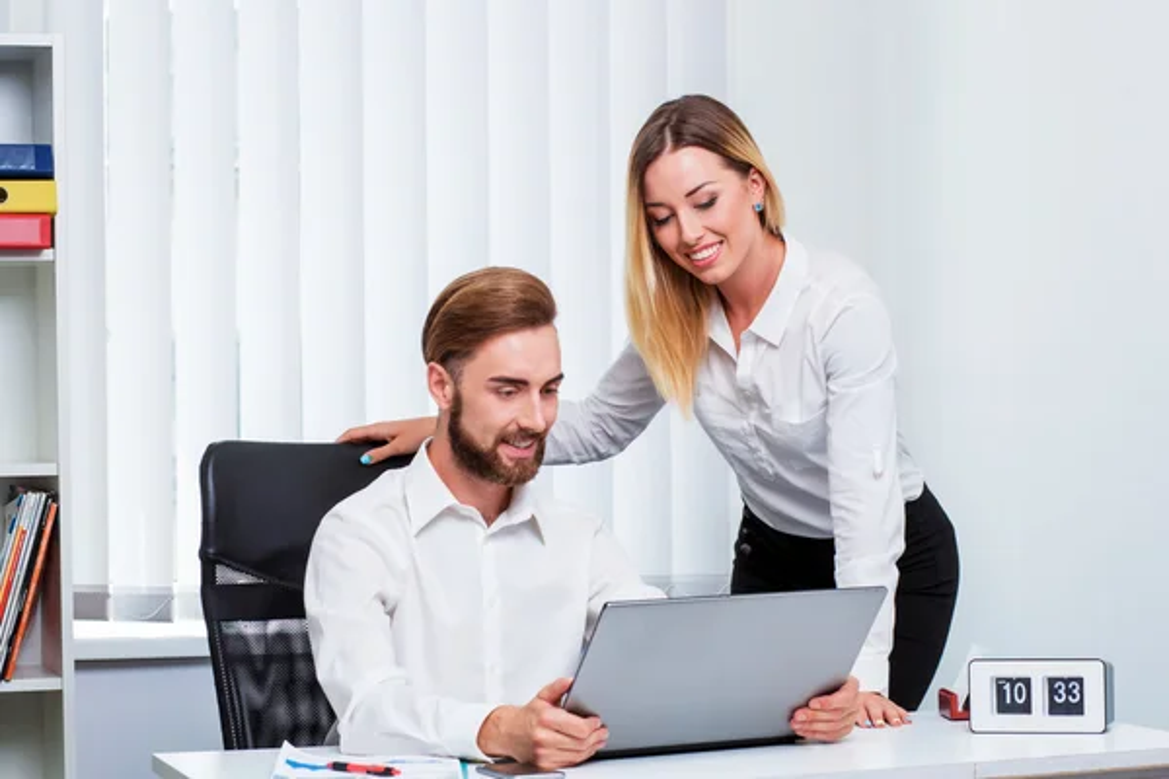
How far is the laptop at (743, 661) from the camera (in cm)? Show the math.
Edge pixels: (572, 679), (855, 661)
Real size: about 27.7 cm
Apparent size = sqrt((855 - 572)^2 + (679 - 661)^2) = 284 px
Focal length: about 1580 px
Distance from the camera = focal length * real size / apparent size = 1580 * 27.7 / 284 = 154.1 cm
